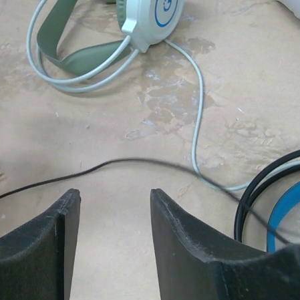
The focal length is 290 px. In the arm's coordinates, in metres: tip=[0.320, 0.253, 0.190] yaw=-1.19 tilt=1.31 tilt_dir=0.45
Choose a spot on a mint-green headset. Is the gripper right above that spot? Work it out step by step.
Mint-green headset: pixel (150, 17)
Where the gripper would land: (160, 244)
Offset right in the image ≈ 0.014 m, ignoring height (the point only appears left of the landing spot because of the viewpoint)
Offset up in the image ≈ 0.243 m
Image right, in the arm's axes = (cos(yaw), sin(yaw)) = (cos(-1.19), sin(-1.19)) = (0.372, -0.928)
Image up, in the arm's axes = (-sin(yaw), cos(yaw)) = (0.928, 0.372)
Move = offset right × image right + offset up × image up = 0.014 × (0.372, -0.928) + 0.243 × (0.928, 0.372) = (0.231, 0.077) m
New position = tip + move = (0.320, 0.253) + (0.231, 0.077) = (0.551, 0.330) m
Length of the move = √(0.231² + 0.077²) = 0.243 m
Lined up (within 0.02 m)? 0.243 ≥ 0.02, so no
